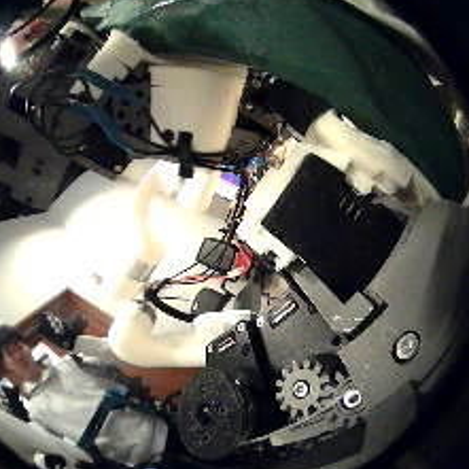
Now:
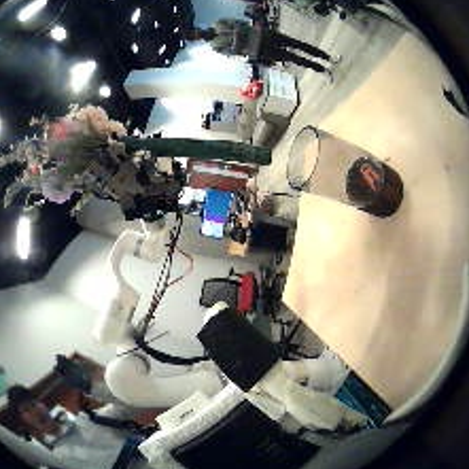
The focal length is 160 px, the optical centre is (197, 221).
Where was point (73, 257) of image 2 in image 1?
[78, 192]
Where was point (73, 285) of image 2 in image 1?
[75, 220]
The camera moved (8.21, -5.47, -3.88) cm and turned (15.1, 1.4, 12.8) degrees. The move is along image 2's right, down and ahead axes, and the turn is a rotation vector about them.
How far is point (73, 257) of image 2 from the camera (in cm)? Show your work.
Same point in image 1: (78, 192)
Lens distortion: too large to triangulate
Estimated depth ~ 224.0 cm
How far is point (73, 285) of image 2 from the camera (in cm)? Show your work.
Same point in image 1: (75, 220)
Lens distortion: too large to triangulate
Estimated depth ~ 184.9 cm
